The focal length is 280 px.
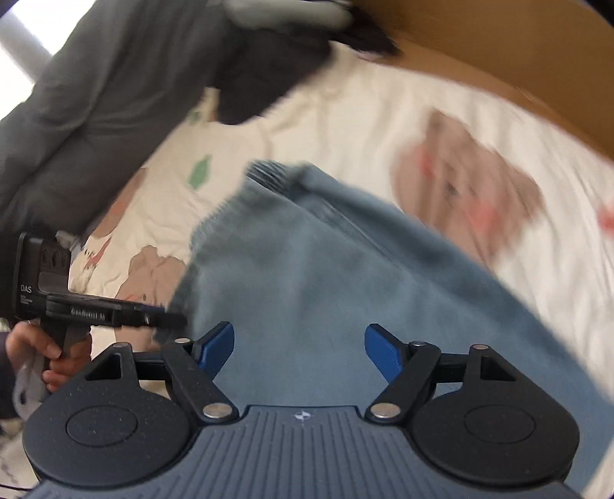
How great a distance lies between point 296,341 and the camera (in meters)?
0.254

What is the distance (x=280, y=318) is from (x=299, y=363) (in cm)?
4.6

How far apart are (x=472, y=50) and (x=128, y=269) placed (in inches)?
29.98

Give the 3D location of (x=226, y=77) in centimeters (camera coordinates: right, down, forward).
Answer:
(-15.9, -37.8, 48.6)

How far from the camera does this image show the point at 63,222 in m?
0.527

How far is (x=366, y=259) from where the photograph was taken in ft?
0.829

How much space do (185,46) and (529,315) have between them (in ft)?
2.425

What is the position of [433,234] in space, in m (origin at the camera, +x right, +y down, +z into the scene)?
(0.111, -0.023, 0.226)

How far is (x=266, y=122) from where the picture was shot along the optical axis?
442 millimetres

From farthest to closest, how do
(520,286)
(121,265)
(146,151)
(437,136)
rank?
(146,151) > (121,265) > (437,136) > (520,286)

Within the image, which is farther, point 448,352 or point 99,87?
point 99,87

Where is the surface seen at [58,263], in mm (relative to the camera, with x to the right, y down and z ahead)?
(-266, 3, 225)

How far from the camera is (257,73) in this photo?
0.434m

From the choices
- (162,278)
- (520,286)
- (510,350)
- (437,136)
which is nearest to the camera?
(510,350)

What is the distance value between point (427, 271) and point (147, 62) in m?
0.675

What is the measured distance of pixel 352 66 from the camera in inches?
16.78

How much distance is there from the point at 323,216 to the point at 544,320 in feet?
0.808

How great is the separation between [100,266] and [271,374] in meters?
0.467

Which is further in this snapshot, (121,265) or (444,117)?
(121,265)

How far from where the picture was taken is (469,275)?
0.209 meters

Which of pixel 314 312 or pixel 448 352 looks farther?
pixel 314 312

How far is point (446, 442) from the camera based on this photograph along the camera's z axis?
44mm

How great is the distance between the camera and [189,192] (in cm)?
44.5
